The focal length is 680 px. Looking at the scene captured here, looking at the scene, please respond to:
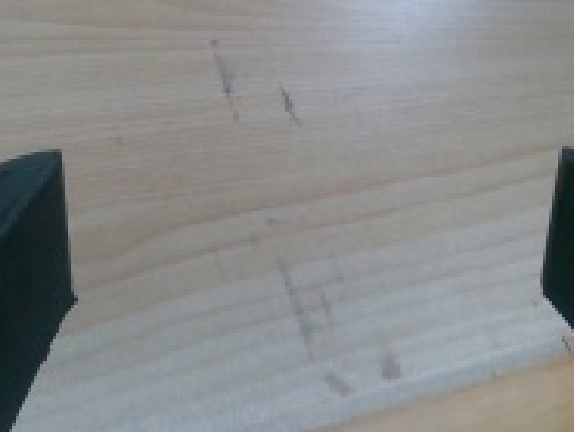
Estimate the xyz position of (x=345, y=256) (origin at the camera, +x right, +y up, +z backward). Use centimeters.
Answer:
(1.8, -1.2, -21.5)

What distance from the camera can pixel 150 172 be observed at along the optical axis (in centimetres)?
22.1

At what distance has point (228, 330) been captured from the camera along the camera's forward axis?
19.6 cm

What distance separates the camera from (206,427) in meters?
0.18

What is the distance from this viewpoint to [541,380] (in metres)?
0.20

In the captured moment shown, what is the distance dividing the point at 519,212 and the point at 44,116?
0.17 meters

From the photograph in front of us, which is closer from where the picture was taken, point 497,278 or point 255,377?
point 255,377

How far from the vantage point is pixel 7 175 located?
0.279ft

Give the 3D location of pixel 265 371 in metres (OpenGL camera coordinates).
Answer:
(-0.007, -0.042, -0.191)

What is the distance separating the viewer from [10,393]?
0.249 feet

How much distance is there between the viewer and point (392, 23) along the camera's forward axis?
0.927 feet

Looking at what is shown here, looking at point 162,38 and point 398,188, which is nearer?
point 398,188

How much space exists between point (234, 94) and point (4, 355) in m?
0.18

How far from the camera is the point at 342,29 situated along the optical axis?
275mm

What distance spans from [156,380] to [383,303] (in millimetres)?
71

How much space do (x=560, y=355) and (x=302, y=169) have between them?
0.318ft

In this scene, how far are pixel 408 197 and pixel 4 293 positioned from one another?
175 mm

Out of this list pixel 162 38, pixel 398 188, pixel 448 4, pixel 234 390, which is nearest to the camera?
pixel 234 390

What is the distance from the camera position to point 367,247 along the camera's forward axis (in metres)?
0.22

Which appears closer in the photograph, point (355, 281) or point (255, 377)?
point (255, 377)

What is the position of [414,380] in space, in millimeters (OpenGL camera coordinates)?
(35, -46, -197)

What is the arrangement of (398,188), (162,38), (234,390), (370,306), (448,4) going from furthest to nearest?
(448,4) > (162,38) > (398,188) > (370,306) > (234,390)

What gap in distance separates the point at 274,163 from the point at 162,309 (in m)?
0.07
